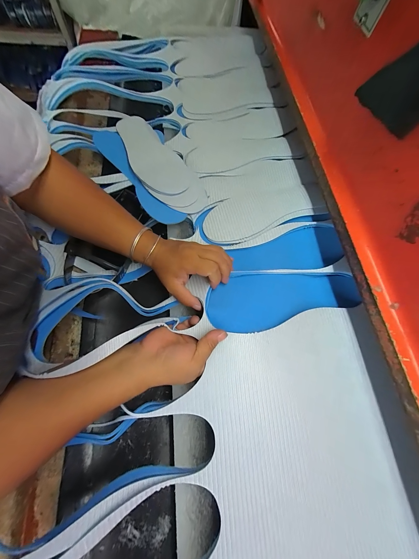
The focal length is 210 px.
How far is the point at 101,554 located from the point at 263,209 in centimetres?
55.7

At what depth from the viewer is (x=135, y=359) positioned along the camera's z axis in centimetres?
25.9

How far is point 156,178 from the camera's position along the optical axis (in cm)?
41.2

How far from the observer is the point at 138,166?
1.380ft

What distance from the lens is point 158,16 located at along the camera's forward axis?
0.647m

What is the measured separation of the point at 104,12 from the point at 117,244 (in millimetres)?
1377

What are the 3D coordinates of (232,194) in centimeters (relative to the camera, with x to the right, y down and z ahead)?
(4.7, -17.5, 43.5)

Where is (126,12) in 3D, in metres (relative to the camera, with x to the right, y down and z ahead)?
(-0.375, -1.203, 0.955)

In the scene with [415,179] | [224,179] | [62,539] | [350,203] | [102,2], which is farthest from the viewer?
[102,2]

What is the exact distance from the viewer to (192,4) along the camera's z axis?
0.656 m

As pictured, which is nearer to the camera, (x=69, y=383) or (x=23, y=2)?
(x=69, y=383)

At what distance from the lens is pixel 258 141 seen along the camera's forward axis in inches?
19.58

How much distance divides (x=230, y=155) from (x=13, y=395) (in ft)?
1.770

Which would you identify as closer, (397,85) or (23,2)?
(397,85)

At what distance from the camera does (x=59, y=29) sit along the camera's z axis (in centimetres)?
105.6

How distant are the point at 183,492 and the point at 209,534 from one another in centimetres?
5.3

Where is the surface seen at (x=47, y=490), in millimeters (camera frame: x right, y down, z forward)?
(-208, 272, 273)

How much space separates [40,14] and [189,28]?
99.3 centimetres

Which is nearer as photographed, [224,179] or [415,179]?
[415,179]

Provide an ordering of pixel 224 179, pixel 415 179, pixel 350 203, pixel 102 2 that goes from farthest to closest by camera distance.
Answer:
1. pixel 102 2
2. pixel 224 179
3. pixel 350 203
4. pixel 415 179

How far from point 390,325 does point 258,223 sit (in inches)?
9.99

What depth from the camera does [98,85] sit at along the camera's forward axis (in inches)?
18.76

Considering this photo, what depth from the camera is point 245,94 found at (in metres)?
0.555
